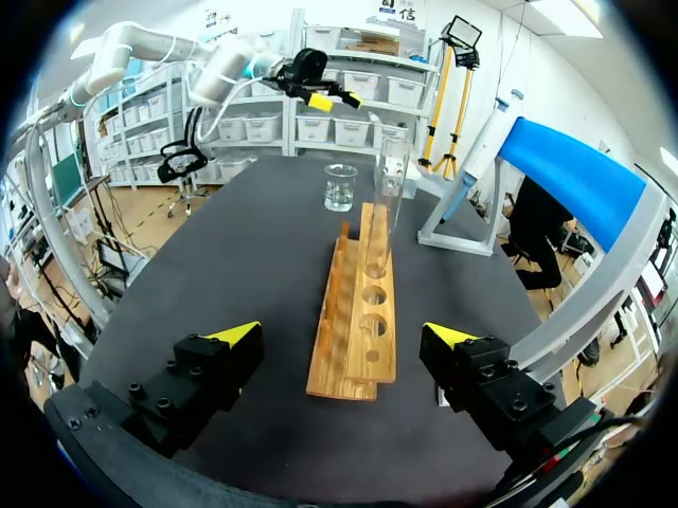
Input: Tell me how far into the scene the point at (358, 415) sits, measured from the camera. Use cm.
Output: Around 17cm
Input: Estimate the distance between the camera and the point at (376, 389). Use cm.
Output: Around 18cm
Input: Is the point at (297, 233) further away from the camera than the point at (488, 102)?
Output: No
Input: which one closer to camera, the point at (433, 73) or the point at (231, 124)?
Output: The point at (433, 73)
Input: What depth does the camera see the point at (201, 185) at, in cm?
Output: Around 215cm
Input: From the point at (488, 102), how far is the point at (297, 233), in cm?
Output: Around 259cm
